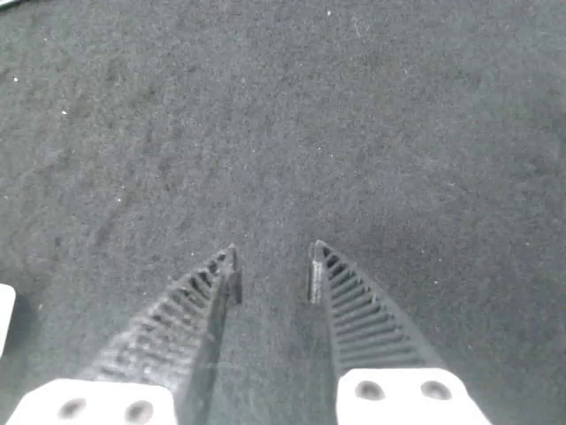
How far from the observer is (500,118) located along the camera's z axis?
15.9cm

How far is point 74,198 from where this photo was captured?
0.548 feet

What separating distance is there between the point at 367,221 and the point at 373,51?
0.235 ft

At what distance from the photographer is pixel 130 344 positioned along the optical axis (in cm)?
8.6

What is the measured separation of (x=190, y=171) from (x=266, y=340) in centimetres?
7.4

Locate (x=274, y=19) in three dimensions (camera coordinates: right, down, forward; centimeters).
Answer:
(-0.2, -8.0, 17.4)

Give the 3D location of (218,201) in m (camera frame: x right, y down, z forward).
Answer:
(-0.024, -0.002, 0.162)

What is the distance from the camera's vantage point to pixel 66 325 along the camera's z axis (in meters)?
0.16

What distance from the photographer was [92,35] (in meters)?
0.18

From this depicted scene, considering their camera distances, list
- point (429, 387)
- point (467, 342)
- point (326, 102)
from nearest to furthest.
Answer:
point (429, 387), point (467, 342), point (326, 102)

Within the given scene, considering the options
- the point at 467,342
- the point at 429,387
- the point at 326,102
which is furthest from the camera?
the point at 326,102

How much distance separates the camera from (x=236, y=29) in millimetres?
175

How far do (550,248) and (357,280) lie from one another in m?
0.09

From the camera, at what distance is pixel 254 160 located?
0.540 feet

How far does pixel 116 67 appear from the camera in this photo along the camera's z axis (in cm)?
17.6

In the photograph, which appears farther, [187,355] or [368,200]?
[368,200]

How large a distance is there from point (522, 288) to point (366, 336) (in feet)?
0.29

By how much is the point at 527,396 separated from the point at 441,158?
0.09 meters

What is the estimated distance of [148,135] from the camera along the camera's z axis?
16.9cm

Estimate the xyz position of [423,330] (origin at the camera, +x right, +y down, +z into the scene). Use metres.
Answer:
(0.053, 0.046, 0.148)

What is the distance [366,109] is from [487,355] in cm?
10.3

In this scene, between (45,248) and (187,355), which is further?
(45,248)

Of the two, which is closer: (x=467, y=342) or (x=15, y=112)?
(x=467, y=342)
